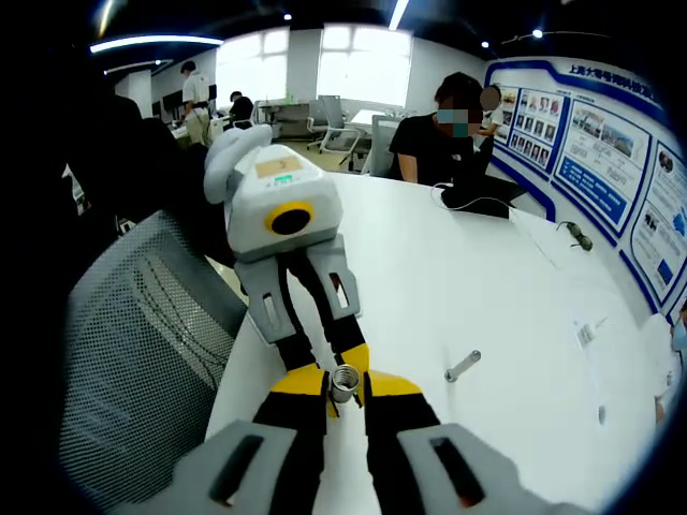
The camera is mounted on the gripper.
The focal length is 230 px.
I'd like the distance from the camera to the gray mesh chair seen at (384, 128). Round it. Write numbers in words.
One hundred two centimetres
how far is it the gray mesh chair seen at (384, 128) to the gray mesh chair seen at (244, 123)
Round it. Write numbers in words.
Two hundred ninety-four centimetres
